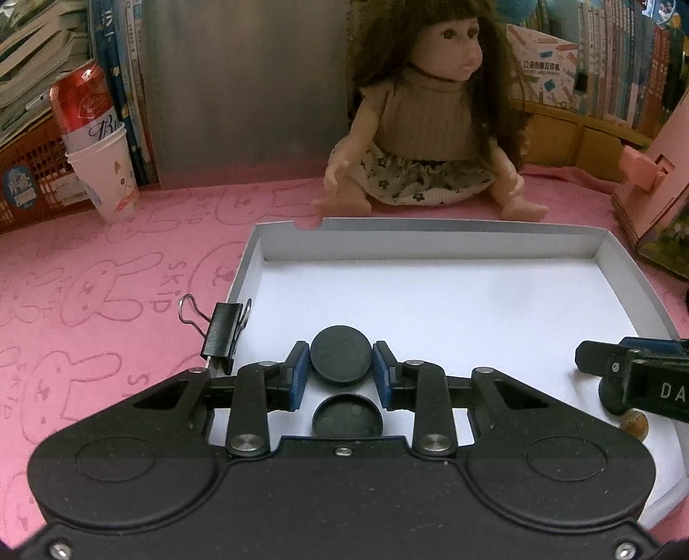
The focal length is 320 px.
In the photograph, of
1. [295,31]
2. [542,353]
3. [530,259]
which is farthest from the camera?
[295,31]

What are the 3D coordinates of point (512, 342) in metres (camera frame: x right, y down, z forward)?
(0.107, 0.045, 0.181)

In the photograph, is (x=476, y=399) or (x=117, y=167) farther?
(x=117, y=167)

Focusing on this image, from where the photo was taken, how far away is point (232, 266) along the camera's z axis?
0.775 ft

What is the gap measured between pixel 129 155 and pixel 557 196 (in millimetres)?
519

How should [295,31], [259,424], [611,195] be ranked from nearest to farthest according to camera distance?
[259,424] → [295,31] → [611,195]

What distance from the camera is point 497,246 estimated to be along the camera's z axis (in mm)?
227

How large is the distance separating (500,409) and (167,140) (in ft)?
1.275

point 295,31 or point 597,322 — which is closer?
point 597,322

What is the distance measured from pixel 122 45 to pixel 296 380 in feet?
1.258

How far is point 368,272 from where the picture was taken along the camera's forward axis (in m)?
0.225

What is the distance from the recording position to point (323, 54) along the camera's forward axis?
28.0 cm

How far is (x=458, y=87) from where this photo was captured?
9.23 inches

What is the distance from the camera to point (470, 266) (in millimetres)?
228

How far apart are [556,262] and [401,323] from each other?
15.4 centimetres

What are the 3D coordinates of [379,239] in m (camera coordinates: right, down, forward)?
(0.025, -0.023, 0.224)

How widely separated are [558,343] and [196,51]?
426mm

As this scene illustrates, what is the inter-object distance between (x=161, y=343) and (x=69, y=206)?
32.9 cm

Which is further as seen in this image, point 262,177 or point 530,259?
point 262,177

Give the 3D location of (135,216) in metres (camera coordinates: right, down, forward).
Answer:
(-0.228, -0.060, 0.297)

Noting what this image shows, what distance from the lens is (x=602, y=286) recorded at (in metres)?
0.209

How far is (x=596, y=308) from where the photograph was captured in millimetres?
194

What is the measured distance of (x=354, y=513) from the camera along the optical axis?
0.137ft
